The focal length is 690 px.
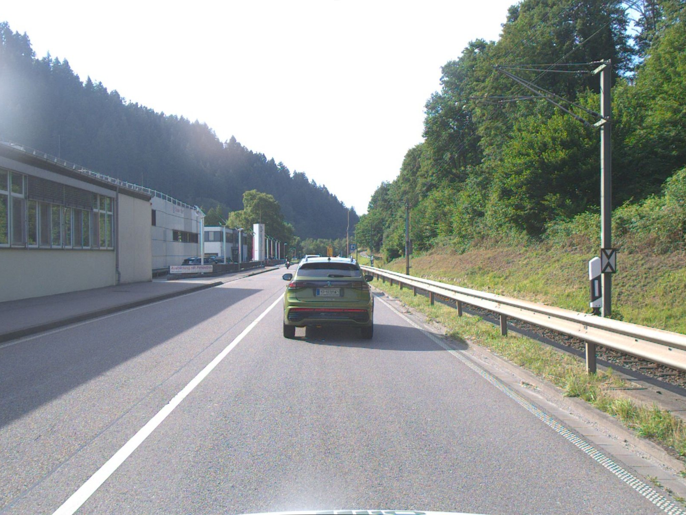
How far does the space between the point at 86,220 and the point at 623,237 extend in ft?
80.0

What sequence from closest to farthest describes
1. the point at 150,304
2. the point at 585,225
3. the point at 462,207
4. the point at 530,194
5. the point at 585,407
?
1. the point at 585,407
2. the point at 150,304
3. the point at 585,225
4. the point at 530,194
5. the point at 462,207

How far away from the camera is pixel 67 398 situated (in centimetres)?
731

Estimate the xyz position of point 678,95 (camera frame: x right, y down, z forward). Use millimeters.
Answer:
(22550, -10358, 46743)

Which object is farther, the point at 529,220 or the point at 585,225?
the point at 529,220

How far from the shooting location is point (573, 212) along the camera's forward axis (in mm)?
43404

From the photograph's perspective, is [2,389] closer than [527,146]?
Yes

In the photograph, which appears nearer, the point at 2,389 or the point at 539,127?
the point at 2,389

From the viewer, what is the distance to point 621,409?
257 inches

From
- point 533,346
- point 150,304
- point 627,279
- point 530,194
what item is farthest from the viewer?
point 530,194

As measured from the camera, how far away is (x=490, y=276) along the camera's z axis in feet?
143

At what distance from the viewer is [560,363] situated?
928cm

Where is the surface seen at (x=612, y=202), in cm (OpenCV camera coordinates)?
(1702, -333, 4394)

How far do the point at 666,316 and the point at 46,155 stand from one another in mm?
21012

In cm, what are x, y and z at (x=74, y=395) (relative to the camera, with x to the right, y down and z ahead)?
(-292, 143, 750)

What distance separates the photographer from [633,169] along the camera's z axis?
1723 inches

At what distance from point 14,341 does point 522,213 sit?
125 ft

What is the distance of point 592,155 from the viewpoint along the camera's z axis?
4293 centimetres

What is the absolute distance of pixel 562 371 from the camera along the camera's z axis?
28.6 ft

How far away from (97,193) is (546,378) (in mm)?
22833

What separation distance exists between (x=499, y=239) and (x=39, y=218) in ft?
134

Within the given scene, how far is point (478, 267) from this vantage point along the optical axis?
48.8 m

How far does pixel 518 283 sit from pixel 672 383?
30800 millimetres
